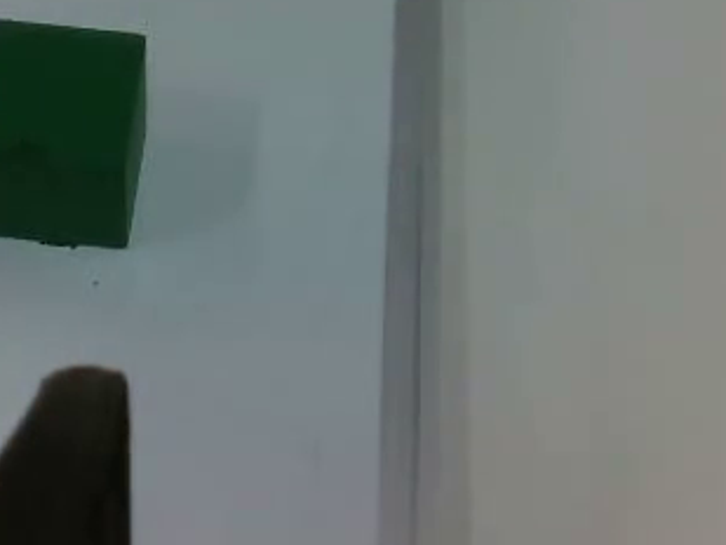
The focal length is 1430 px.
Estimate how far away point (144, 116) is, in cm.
45.5
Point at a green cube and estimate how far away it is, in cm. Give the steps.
Position in the image: (57, 109)
Opposite edges: (38, 240), (62, 25)
Span in the image = √((62 − 38)² + (240 − 25)²) = 216 px
Real span ≈ 6.7 cm
Distance = focal length × real span / span in the image = 1430 × 6.7 / 216 = 44.4 cm
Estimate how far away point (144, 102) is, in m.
0.449
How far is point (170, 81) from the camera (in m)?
0.489
